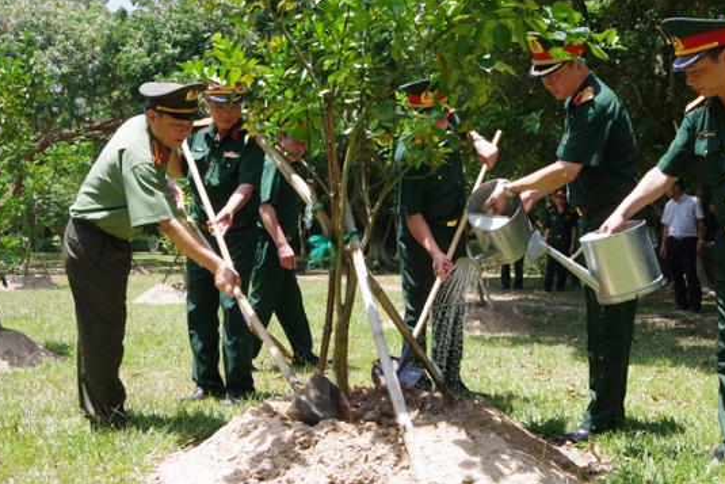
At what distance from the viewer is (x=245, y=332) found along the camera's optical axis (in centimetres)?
591

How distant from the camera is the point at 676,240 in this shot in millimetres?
13083

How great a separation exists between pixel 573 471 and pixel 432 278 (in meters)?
2.05

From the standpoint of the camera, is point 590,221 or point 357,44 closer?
point 357,44

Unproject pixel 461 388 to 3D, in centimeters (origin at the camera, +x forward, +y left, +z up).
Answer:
(572, -64, -94)

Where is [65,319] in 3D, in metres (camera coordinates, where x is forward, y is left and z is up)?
(11.79, 3.82, -1.00)

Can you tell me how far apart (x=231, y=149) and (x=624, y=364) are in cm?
307

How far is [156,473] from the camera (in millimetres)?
4138

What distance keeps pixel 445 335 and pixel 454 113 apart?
1.58m

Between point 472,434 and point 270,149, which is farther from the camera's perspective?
point 270,149

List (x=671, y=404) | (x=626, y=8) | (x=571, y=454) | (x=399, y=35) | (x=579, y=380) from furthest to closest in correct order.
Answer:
1. (x=626, y=8)
2. (x=579, y=380)
3. (x=671, y=404)
4. (x=571, y=454)
5. (x=399, y=35)

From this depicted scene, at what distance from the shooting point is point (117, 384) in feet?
16.6

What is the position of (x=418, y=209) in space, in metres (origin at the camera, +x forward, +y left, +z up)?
(5.58, -0.35, 0.20)

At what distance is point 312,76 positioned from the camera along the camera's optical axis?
13.0ft

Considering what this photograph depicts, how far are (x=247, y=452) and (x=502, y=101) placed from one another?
24.5 feet

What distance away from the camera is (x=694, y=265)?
13.1m

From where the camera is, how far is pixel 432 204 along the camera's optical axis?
5.70 meters

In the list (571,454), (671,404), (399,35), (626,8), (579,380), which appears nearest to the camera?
(399,35)

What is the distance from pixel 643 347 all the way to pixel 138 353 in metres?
4.99

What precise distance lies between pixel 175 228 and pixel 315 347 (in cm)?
461

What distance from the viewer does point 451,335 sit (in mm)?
5781

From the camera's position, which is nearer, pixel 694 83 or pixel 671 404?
pixel 694 83

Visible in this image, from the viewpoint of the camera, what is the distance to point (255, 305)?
20.2 feet
